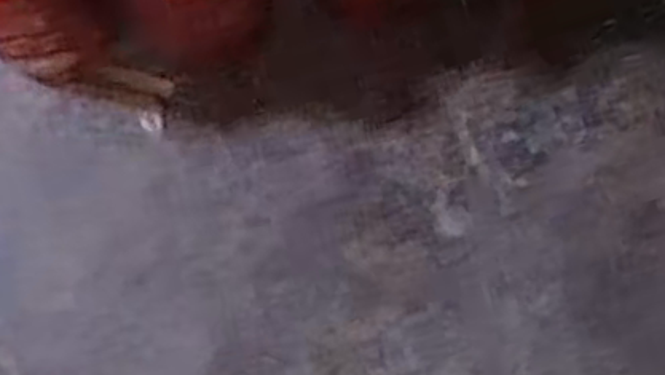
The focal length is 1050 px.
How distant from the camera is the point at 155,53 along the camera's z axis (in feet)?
2.081

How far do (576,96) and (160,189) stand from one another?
0.266 metres

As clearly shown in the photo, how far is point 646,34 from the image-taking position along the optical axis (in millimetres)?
653

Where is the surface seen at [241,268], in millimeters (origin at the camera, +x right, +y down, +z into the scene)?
(-56, 50, 648)

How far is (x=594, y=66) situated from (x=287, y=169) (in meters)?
0.202

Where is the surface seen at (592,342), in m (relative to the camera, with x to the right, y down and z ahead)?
(0.161, 0.096, 0.656)

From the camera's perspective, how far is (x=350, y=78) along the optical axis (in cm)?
66.1

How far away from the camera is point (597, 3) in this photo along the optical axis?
65.1 centimetres

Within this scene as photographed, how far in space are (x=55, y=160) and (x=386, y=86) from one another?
0.211 m

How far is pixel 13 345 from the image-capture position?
621 millimetres

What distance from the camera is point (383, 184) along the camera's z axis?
2.173 ft

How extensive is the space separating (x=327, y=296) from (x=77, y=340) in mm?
154

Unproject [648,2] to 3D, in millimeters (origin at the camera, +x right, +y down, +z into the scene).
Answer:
(195, -114, 649)

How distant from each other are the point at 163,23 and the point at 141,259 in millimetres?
145

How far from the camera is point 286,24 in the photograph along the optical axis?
25.58 inches

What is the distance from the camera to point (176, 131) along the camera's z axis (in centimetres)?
64.7

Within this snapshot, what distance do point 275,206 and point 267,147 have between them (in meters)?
0.037

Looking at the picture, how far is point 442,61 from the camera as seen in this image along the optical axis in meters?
0.661
